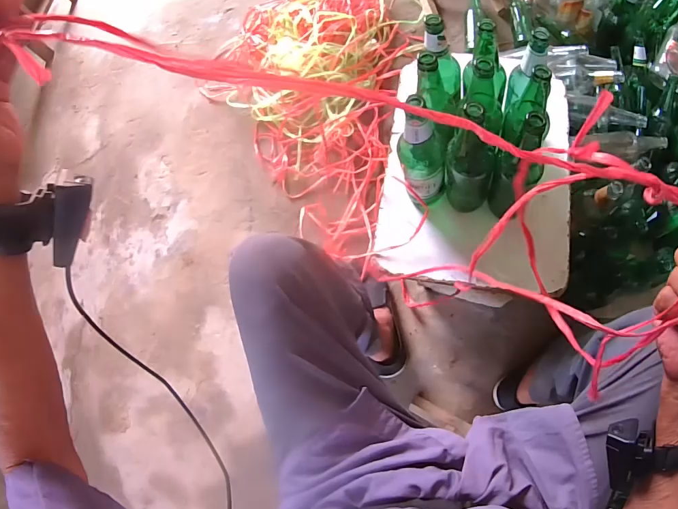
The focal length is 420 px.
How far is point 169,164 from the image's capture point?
3.466ft

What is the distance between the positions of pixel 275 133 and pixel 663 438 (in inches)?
38.66

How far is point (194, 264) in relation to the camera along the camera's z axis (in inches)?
38.46

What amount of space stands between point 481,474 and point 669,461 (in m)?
0.199

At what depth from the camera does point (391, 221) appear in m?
0.693

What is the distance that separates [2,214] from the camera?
0.673 ft

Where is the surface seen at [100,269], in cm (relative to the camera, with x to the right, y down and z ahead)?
(-63.4, 4.2, 99.1)

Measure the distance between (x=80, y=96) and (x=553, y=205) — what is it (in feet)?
4.714

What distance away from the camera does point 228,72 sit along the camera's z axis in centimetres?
18.3

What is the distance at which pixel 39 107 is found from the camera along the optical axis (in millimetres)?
1214

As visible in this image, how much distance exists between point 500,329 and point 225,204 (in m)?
0.702

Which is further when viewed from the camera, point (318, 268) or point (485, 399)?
point (485, 399)

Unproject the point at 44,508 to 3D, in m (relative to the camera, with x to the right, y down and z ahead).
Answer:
(-0.204, 0.182, 0.200)

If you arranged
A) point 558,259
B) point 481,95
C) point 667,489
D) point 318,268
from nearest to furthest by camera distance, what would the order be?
point 667,489
point 318,268
point 481,95
point 558,259

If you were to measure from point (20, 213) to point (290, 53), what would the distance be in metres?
0.905

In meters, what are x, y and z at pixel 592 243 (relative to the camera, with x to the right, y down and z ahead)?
(0.492, -0.018, 0.709)

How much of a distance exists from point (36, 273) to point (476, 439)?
1.302 m

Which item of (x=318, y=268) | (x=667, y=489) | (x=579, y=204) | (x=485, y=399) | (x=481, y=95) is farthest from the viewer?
(x=485, y=399)

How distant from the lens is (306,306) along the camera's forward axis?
44.8 cm

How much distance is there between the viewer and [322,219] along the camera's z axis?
0.942 metres

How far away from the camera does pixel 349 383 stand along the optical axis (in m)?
0.454

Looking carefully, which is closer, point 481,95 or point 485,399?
point 481,95

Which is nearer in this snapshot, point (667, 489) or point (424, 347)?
point (667, 489)
